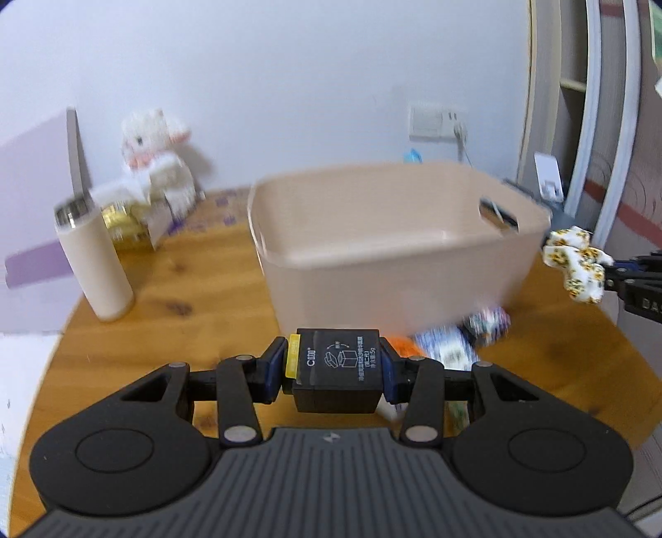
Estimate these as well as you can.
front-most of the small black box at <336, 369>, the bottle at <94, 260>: small black box
